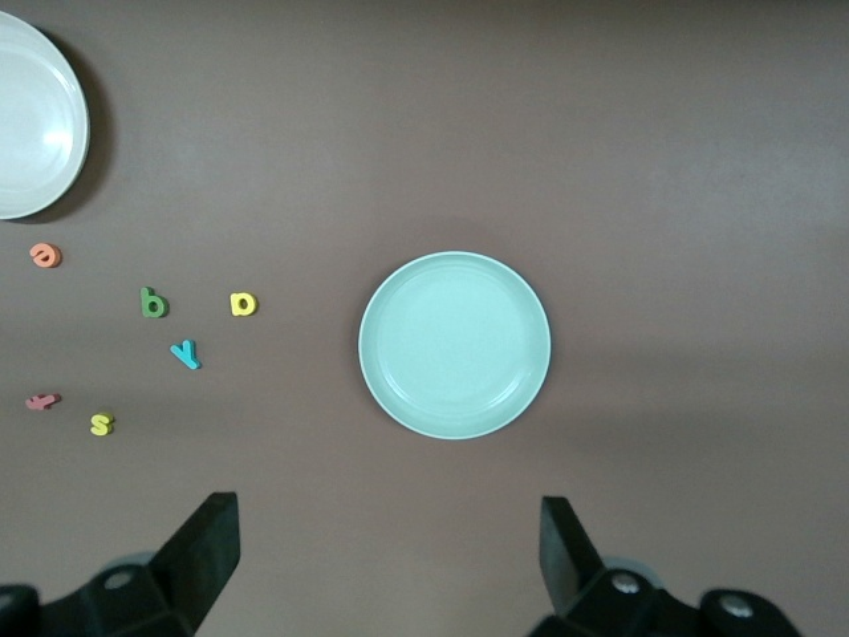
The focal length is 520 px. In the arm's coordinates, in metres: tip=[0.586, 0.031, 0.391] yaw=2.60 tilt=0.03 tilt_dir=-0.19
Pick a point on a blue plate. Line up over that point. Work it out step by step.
Blue plate: pixel (455, 337)
Spot straight below the gripper: (425, 330)
Offset right in the image ~ 0.032 m
Offset up in the image ~ -0.009 m
Image right, in the arm's axes = (cos(yaw), sin(yaw)) = (cos(2.60), sin(2.60)) = (-0.857, 0.516)
Image up, in the arm's axes = (-sin(yaw), cos(yaw)) = (-0.516, -0.857)
Move = offset right * image right + offset up * image up = 0.032 * (-0.857, 0.516) + (-0.009) * (-0.516, -0.857) = (-0.023, 0.024) m
Target = tip + move = (0.586, 0.031) + (-0.023, 0.024) = (0.563, 0.055) m
Length of the move = sqrt((-0.023)**2 + 0.024**2) = 0.033 m
Lined up before moving (within 0.02 m)? 0.033 >= 0.02, so no
